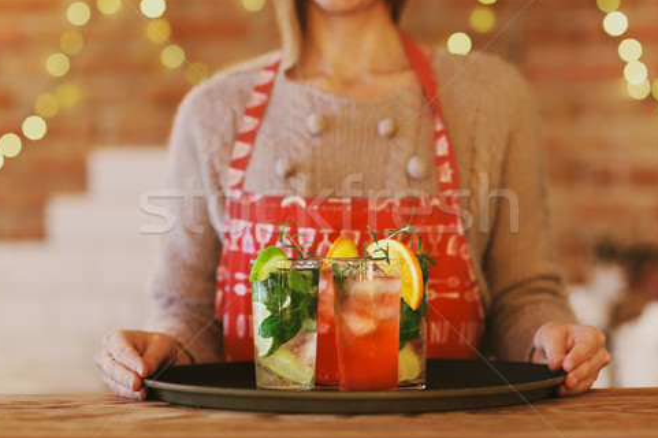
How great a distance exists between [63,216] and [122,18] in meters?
0.64

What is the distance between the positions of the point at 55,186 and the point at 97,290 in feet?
1.41

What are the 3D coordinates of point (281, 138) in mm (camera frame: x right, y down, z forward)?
(-70, -117, 1415)

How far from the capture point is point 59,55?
9.59ft

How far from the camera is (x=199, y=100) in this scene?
1.44 m

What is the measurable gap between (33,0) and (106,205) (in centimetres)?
70

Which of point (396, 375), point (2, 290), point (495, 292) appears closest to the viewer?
point (396, 375)

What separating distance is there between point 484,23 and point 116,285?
4.28ft

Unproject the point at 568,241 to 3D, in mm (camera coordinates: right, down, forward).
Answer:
(684, 64, 2775)

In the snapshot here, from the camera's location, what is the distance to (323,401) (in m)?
0.82

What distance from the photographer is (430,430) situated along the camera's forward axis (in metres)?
0.75

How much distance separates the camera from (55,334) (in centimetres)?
266

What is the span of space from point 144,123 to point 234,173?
1.60 m

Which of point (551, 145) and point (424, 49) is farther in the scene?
point (551, 145)

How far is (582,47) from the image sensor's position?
2.80 m

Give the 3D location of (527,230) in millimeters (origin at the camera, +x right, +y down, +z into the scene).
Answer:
(280, 16, 1370)

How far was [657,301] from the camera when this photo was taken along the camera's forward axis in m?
2.53

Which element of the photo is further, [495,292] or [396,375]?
[495,292]

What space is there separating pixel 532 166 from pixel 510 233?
11 centimetres

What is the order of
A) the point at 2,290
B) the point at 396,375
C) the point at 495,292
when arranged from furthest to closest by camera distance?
the point at 2,290 > the point at 495,292 > the point at 396,375

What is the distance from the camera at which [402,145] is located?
4.57 feet

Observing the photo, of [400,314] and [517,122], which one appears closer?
[400,314]

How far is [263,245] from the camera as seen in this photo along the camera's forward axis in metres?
1.31
